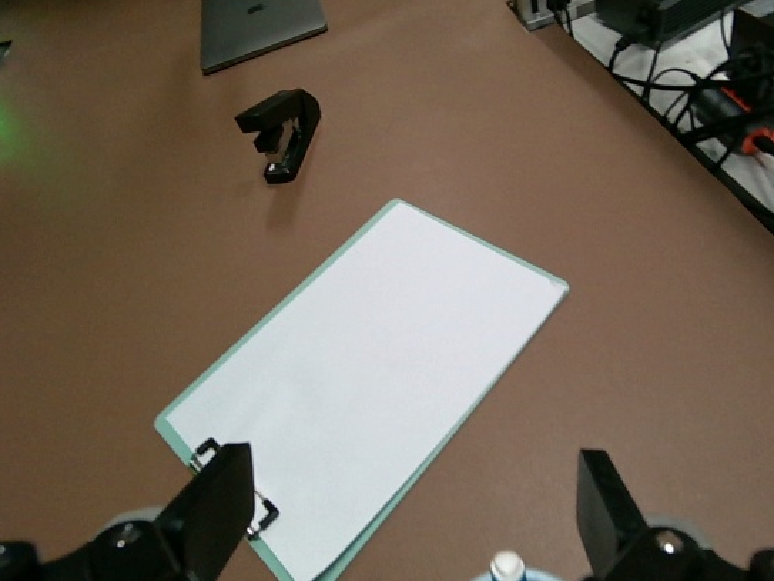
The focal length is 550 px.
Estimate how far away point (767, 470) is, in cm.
35.2
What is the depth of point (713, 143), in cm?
55.6
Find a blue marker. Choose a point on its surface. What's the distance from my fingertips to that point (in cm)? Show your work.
Where the fingertips would meet: at (420, 460), depth ~ 16.4 cm
Blue marker: at (508, 576), depth ~ 24.0 cm
Forward = object depth - fingertip depth = 24.0 - 16.4 = 7.6 cm
Right of the fingertips ~ 3.3 cm
Down from the fingertips ~ 7.9 cm
Straight-line distance = sqrt(forward**2 + right**2 + down**2) = sqrt(7.6**2 + 3.3**2 + 7.9**2) = 11.4 cm
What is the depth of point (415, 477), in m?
0.395
